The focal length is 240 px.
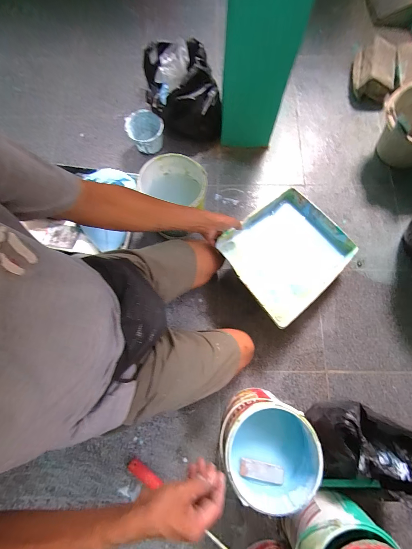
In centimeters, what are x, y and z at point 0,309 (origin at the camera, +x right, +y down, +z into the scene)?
(-19.9, 3.4, 22.9)

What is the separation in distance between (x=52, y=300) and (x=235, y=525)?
2.354 ft

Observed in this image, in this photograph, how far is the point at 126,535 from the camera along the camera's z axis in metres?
0.283

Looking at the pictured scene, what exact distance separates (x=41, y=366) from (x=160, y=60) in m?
0.935

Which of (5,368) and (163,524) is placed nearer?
(5,368)

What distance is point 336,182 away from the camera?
843 millimetres

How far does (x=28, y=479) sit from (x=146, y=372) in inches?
20.02

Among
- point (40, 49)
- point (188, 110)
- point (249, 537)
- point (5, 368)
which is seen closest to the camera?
point (5, 368)

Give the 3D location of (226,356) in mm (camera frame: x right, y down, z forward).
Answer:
(47, 189, 546)

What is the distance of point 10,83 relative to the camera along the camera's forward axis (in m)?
0.990

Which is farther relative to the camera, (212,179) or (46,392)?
(212,179)

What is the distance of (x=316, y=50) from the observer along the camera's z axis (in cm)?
110.7

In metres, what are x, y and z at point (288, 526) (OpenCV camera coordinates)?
(0.201, 0.619, 0.579)

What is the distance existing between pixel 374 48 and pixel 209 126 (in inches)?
27.66

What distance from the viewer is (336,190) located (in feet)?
2.746

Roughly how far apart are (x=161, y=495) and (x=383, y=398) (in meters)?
0.657

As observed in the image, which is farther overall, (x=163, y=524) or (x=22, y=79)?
(x=22, y=79)

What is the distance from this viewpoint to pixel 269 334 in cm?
69.9

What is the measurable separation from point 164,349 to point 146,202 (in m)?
0.292

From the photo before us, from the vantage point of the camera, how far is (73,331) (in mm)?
314

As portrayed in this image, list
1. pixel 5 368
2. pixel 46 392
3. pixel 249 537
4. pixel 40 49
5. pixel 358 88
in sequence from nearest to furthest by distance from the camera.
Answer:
pixel 5 368, pixel 46 392, pixel 249 537, pixel 358 88, pixel 40 49

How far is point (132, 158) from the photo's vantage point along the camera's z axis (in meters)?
0.839

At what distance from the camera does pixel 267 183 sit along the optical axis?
850 mm
